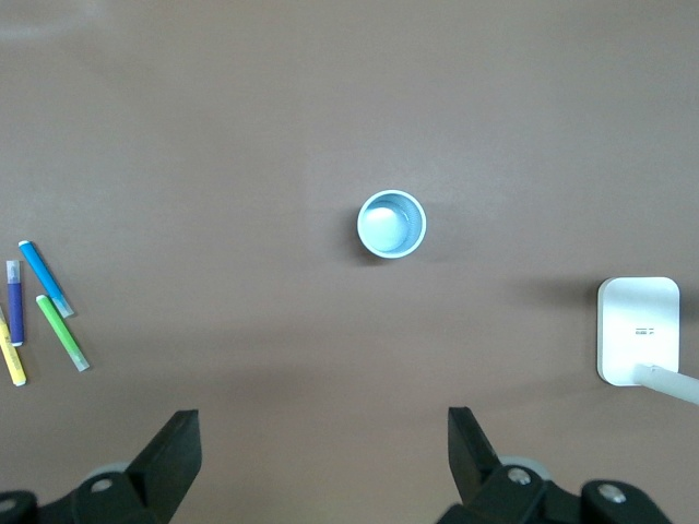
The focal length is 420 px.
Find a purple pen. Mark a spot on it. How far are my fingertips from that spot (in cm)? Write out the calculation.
Where the fingertips would meet: at (324, 417), depth ≈ 16.4 cm
Purple pen: at (13, 264), depth ≈ 64.0 cm
Ahead = object depth - fingertip depth = 64.0 - 16.4 = 47.6 cm
Right of the fingertips ≈ -50.7 cm
Down from the fingertips ≈ -5.8 cm
Total distance = √(ahead² + right² + down²) = √(47.6² + (-50.7)² + (-5.8)²) = 69.8 cm
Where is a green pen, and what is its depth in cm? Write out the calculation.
Location: (45, 302)
Edges: (40, 296), (85, 368)
Apparent size = √((85 - 40)² + (368 - 296)²) = 85 px
True size ≈ 12.9 cm
Distance from the camera = focal length × true size / apparent size = 420 × 12.9 / 85 = 63.7 cm
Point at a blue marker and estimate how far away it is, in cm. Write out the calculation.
Location: (27, 248)
Edges: (23, 241), (69, 316)
Apparent size = √((69 - 23)² + (316 - 241)²) = 88 px
True size ≈ 13.1 cm
Distance from the camera = focal length × true size / apparent size = 420 × 13.1 / 88 = 62.5 cm
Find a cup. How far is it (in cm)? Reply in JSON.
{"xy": [391, 223], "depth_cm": 64.2}
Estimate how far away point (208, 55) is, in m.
0.636
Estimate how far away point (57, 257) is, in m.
0.647
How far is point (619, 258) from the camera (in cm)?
65.5
